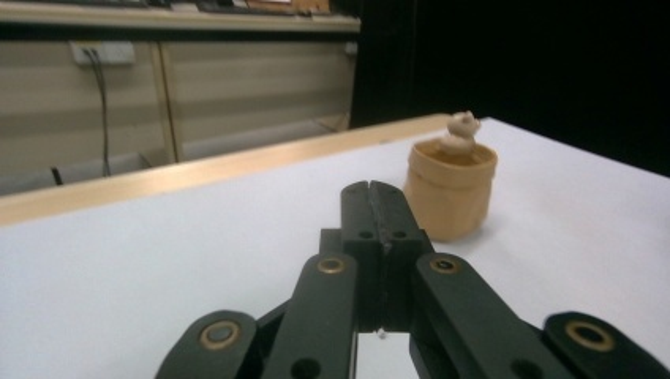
Of the cup near (451, 190) and pixel (84, 176), the one in front from the camera's view is the cup near (451, 190).
From the camera's viewpoint, the farther of pixel (258, 86) and pixel (2, 218) is pixel (258, 86).
The distance separating the cup near (451, 190) and pixel (370, 33) is roughly 119.1 centimetres.
From the lens, pixel (574, 305) is about 26.1 centimetres away.
Pixel (289, 166) sits 41.5 centimetres from the camera.
Along the camera's viewing axis, pixel (370, 33) is 131.1 centimetres out.
Pixel (2, 218) and pixel (258, 86) are 129.0 centimetres apart.
Taking depth into account, pixel (84, 176) and pixel (289, 166) are 119.7 centimetres apart.
